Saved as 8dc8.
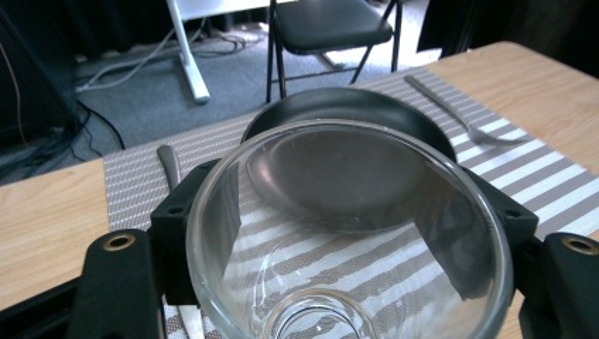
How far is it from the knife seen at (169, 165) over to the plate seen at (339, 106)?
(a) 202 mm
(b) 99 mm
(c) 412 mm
a

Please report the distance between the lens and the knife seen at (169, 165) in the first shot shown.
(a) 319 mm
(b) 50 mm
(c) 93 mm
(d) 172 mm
a

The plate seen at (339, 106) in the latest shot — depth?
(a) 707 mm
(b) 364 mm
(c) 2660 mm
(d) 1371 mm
b

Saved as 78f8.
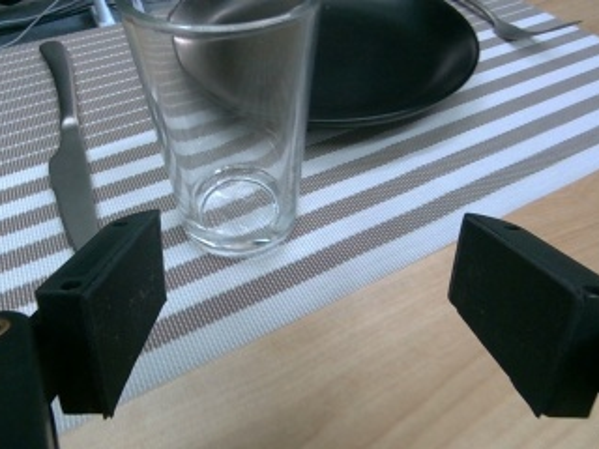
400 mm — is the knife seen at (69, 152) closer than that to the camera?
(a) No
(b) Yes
b

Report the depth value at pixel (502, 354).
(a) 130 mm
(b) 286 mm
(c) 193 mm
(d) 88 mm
d

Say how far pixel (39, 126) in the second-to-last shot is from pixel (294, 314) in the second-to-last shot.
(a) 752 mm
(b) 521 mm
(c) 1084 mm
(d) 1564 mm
d

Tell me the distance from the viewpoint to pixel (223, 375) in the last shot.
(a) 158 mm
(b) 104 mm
a

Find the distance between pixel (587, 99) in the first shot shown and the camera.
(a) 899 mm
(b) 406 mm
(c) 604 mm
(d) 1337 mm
b

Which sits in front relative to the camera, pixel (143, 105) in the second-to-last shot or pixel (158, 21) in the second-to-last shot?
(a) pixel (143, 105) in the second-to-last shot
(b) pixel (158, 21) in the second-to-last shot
a

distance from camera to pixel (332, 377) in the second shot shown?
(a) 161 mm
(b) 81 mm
a

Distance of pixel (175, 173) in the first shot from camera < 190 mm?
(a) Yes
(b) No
b

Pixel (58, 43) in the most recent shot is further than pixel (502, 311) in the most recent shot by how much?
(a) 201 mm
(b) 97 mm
a

